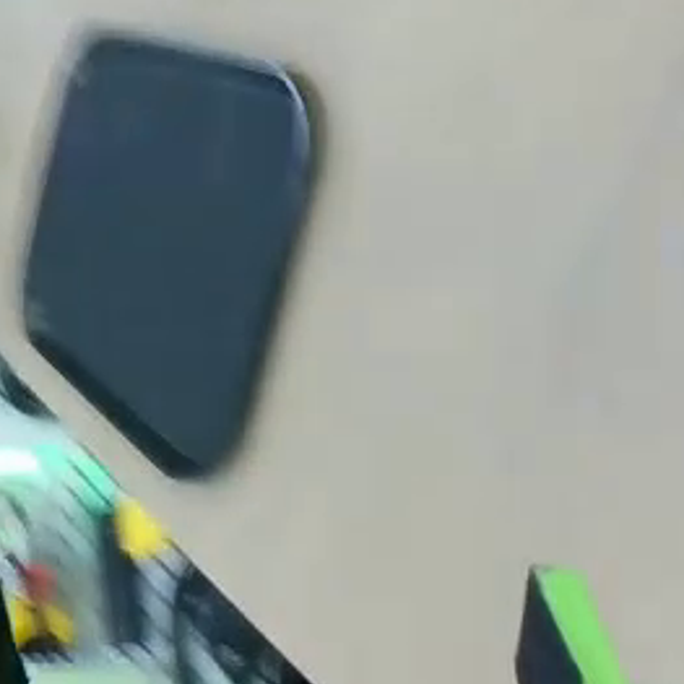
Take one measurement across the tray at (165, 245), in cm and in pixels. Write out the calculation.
Real size ≈ 26.4 cm
Edges: (120, 430), (209, 53)
Size in the image = sqrt((209 - 120)^2 + (430 - 53)^2) = 387 px
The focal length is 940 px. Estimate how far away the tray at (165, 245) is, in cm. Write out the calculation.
Distance = focal length * real size / size in the image = 940 * 26.4 / 387 = 64.1 cm
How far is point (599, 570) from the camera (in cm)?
36.8
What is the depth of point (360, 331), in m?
0.491
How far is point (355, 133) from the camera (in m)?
0.502
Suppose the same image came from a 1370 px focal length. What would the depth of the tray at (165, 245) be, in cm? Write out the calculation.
Distance = focal length * real size / size in the image = 1370 * 26.4 / 387 = 93.5 cm
